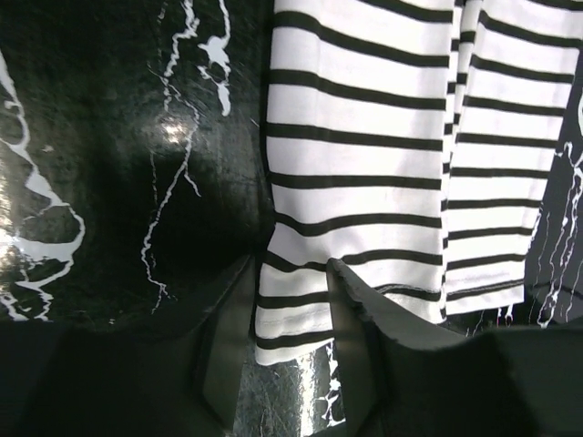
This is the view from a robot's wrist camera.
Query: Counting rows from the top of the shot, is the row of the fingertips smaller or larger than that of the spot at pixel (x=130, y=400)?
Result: The row number is smaller for the fingertips.
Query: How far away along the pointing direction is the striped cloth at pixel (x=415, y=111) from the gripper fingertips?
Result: The striped cloth at pixel (x=415, y=111): 6.5 centimetres.
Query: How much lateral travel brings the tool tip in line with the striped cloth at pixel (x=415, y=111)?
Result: Best guess: 5.9 centimetres right.
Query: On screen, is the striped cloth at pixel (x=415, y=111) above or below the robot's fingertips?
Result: In the 2D image, the striped cloth at pixel (x=415, y=111) is above the robot's fingertips.
